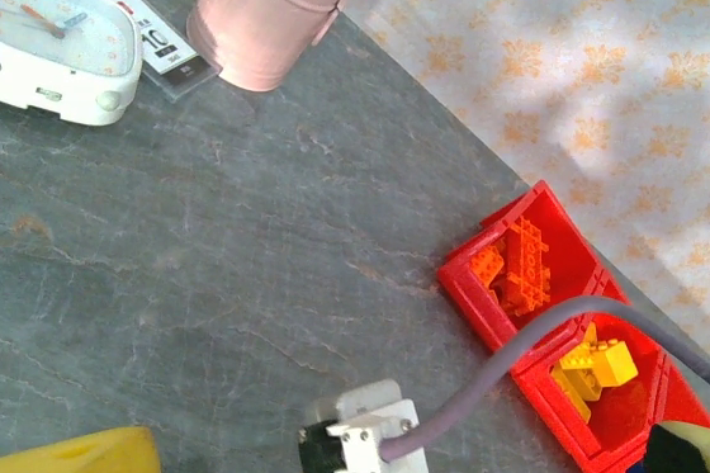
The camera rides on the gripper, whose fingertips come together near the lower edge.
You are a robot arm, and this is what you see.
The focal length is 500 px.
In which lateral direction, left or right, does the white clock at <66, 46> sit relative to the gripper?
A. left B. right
A
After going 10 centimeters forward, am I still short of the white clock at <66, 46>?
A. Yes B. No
A
